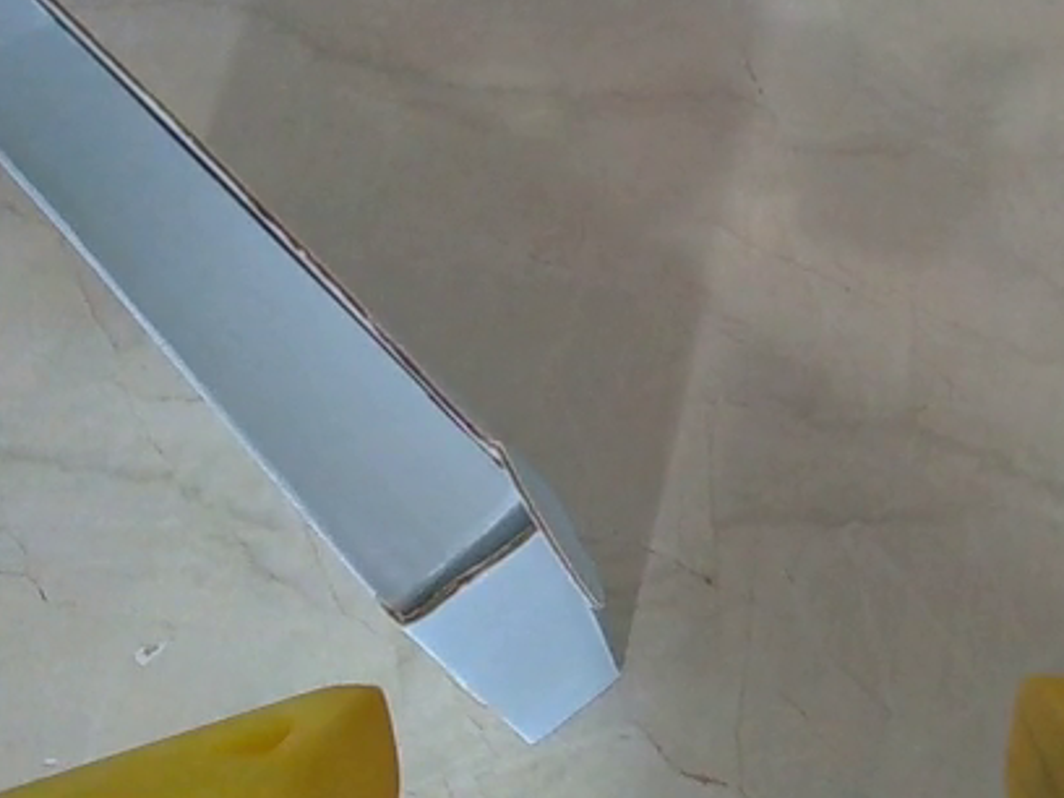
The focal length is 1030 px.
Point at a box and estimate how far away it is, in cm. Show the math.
Location: (444, 525)
Endpoints: (164, 351), (282, 233)
Size in the image = √((282 - 164)² + (351 - 233)²) = 167 px
Physical size ≈ 3.0 cm
Depth = focal length · physical size / size in the image = 1030 · 3.0 / 167 = 18.5 cm
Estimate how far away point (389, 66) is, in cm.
39.8
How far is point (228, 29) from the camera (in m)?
0.408
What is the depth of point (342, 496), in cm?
17.2
